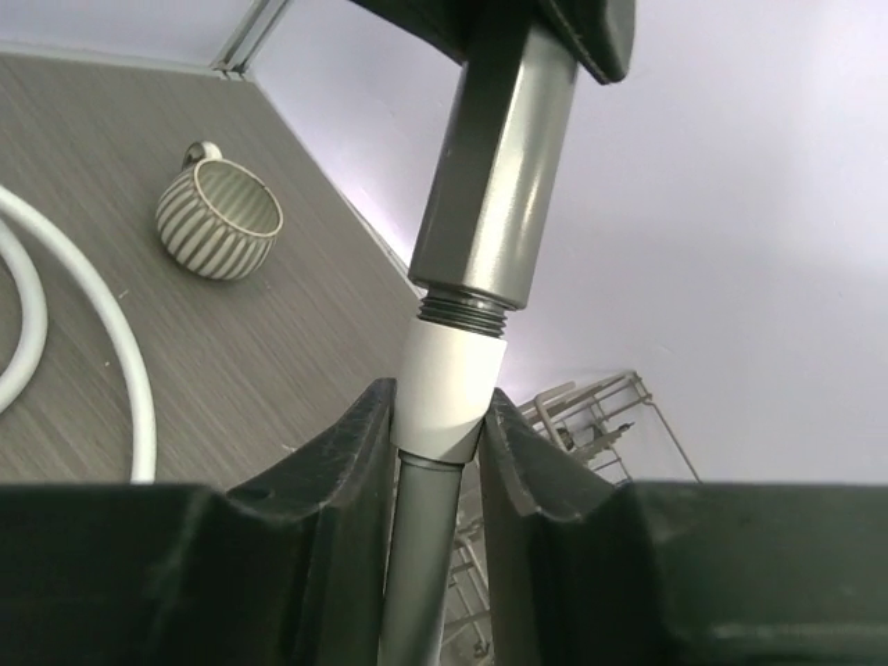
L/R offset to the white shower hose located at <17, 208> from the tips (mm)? left by 294 millimeters
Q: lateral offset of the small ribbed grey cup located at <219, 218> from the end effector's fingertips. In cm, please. left by 18.2 centimeters
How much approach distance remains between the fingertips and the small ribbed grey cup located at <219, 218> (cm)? 27.1 centimeters
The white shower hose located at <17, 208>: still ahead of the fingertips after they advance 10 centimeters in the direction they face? yes
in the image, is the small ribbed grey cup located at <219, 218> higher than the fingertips yes
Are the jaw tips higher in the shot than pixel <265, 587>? yes
